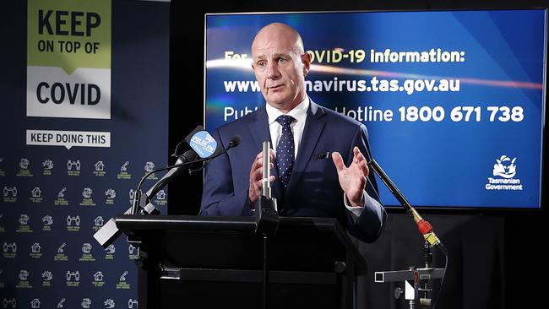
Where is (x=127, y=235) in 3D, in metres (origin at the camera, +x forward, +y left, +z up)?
(1.94, 0.37, -0.21)

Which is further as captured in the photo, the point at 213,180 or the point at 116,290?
the point at 116,290

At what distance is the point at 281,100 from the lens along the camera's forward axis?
3.79 metres

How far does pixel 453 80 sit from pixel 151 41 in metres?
1.97

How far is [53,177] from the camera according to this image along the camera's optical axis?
4.96 metres

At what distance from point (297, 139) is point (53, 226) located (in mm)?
2072

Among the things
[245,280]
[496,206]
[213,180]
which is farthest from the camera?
[496,206]

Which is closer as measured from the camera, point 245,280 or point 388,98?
point 245,280

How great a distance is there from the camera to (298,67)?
3.77 meters

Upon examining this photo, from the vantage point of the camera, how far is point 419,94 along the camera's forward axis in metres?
4.73

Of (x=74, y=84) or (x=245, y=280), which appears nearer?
(x=245, y=280)

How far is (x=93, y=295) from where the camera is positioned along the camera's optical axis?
4977 mm

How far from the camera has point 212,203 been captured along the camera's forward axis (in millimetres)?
3232

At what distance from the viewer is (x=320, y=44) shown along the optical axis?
15.7ft

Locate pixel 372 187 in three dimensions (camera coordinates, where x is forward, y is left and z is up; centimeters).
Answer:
(335, -43, -15)

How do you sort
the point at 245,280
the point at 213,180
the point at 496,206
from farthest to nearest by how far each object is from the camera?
the point at 496,206 > the point at 213,180 > the point at 245,280

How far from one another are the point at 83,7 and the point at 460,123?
2550 millimetres

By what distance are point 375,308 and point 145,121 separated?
6.34ft

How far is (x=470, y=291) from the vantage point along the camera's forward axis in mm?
4793

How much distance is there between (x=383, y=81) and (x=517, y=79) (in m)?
0.81

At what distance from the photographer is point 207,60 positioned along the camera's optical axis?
4.82 m

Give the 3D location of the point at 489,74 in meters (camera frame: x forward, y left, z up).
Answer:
(4.68, -1.33, 0.49)

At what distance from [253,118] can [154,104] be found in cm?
130
